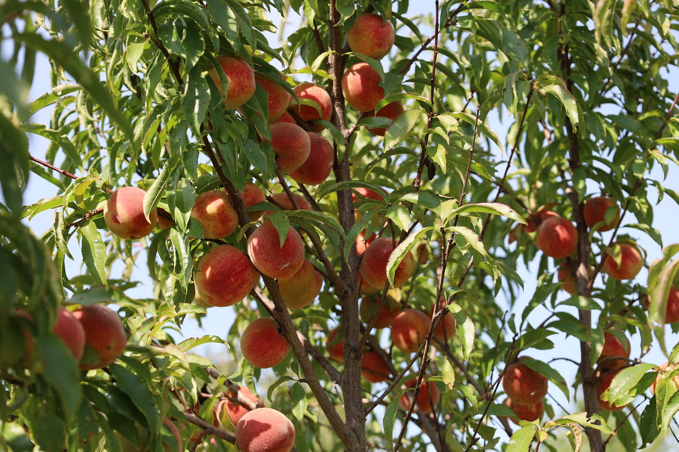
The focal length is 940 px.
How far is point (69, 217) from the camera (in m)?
1.347
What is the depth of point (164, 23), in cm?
121.2
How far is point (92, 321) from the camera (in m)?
1.021
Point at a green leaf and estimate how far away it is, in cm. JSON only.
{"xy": [159, 186], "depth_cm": 126.9}
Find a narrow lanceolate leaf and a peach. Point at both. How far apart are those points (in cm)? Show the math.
Narrow lanceolate leaf: at (490, 210), depth ≈ 124.6 cm
Peach: at (100, 335), depth ≈ 101.4 cm
Offset in the image plane ≈ 47.8 cm
Depth offset = 124.6 - 101.4 = 23.2 cm
Distance = sqrt(offset in the image plane^2 + depth offset^2) = sqrt(47.8^2 + 23.2^2) = 53.1 cm
